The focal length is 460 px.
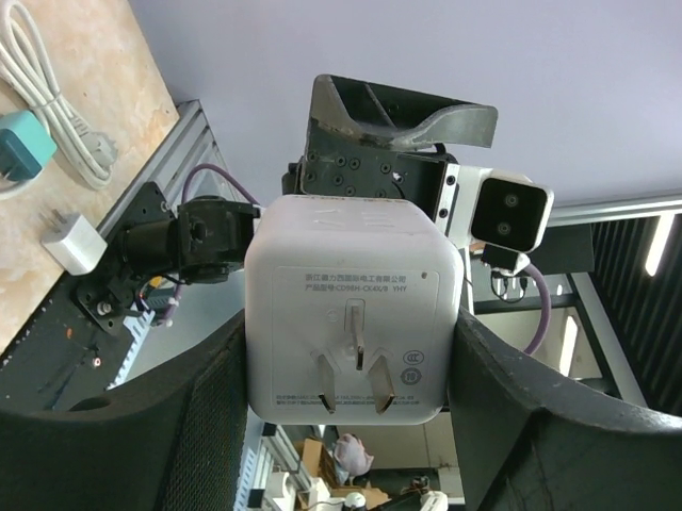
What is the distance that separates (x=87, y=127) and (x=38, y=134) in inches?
2.53

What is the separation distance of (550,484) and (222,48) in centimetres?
72.5

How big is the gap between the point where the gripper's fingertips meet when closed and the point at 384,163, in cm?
12.5

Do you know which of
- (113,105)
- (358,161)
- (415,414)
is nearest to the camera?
(415,414)

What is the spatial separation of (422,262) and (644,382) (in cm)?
417.4

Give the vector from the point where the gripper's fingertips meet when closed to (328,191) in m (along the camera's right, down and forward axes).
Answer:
(-0.010, -0.054, 0.098)

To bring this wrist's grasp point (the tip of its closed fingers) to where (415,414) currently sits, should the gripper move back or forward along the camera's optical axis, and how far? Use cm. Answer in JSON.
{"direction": "back", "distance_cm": 1.8}

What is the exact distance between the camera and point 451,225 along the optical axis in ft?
0.953

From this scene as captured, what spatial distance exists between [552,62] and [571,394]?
71.4 cm

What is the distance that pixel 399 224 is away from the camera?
128mm

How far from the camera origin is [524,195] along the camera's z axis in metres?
0.278

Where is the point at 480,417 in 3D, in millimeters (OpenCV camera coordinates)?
(32, 38, 106)

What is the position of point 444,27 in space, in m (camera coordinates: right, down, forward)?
(0.146, -0.321, 0.639)

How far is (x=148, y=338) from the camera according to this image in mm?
551

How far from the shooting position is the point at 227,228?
1.547 feet

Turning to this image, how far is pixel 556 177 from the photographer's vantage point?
0.794 meters

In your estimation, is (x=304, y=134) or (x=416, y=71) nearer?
(x=416, y=71)

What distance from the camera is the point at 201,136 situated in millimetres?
739

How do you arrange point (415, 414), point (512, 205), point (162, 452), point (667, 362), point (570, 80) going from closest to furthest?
point (162, 452)
point (415, 414)
point (512, 205)
point (570, 80)
point (667, 362)

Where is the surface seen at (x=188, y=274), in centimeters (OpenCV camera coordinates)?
(-15.8, 1.9, 47.9)

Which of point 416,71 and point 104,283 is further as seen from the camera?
point 416,71

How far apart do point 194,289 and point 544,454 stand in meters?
0.644

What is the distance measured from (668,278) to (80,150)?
3705mm

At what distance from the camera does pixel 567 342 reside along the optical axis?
13.159 feet

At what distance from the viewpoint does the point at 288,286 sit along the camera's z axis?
117 mm

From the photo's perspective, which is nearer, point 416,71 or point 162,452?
point 162,452

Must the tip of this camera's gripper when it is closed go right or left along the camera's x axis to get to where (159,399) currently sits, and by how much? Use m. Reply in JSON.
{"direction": "left", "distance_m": 0.033}
